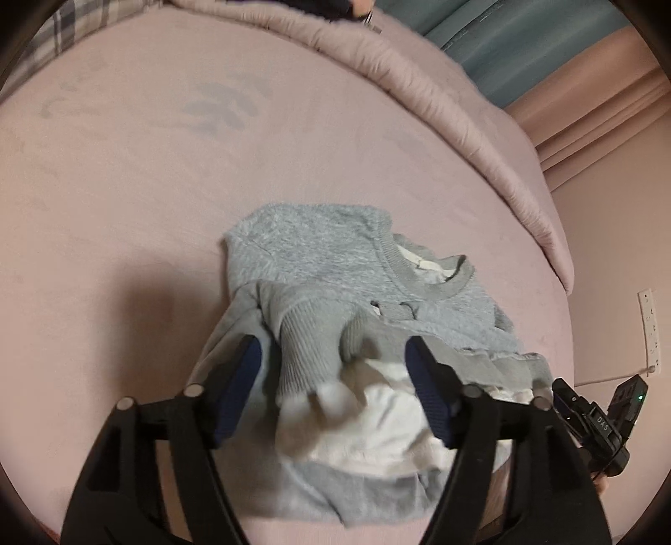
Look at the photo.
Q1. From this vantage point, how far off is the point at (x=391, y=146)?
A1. 32.8 cm.

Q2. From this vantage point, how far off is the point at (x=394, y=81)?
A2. 37.2 cm.

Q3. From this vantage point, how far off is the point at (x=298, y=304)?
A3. 13.7 cm.

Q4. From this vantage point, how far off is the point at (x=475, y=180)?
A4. 46.1 cm.

